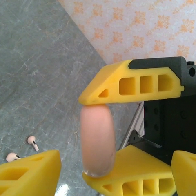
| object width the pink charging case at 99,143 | 2.0 centimetres |
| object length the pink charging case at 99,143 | 4.1 centimetres |
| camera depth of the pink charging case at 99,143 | 8.7 centimetres |
